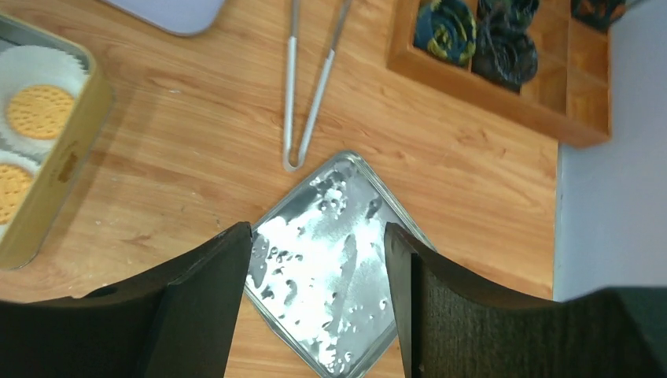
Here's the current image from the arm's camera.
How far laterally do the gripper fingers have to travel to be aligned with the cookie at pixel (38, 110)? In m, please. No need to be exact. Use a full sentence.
In the left-right direction, the cookie at pixel (38, 110) is displaced from the claw by 0.24 m left.
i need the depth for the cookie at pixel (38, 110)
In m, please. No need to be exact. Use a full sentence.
The depth at the cookie at pixel (38, 110) is 0.28 m.
